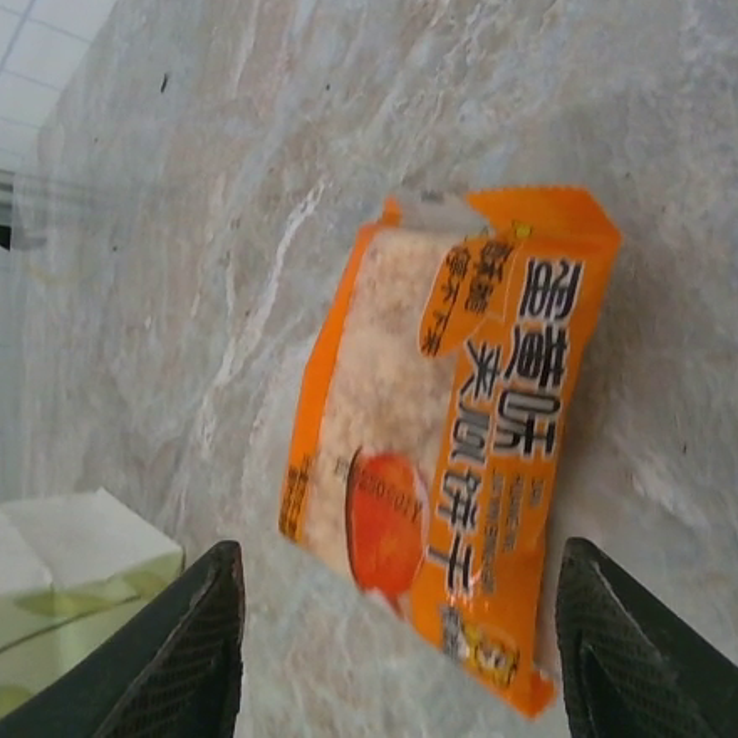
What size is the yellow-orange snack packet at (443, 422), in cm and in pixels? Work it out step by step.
Actual span ~ 8.6 cm
Opposite edges: (414, 628), (476, 193)
Span in the image = sqrt((476 - 414)**2 + (628 - 193)**2) = 439 px
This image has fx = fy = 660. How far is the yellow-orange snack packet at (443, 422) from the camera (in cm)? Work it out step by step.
Distance = focal length * actual span / span in the image = 660 * 8.6 / 439 = 12.9 cm
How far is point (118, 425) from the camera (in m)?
0.34
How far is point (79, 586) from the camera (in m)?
0.24
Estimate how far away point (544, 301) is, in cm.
11.2
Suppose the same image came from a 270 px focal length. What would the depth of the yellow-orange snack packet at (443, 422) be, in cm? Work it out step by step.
Distance = focal length * actual span / span in the image = 270 * 8.6 / 439 = 5.3 cm
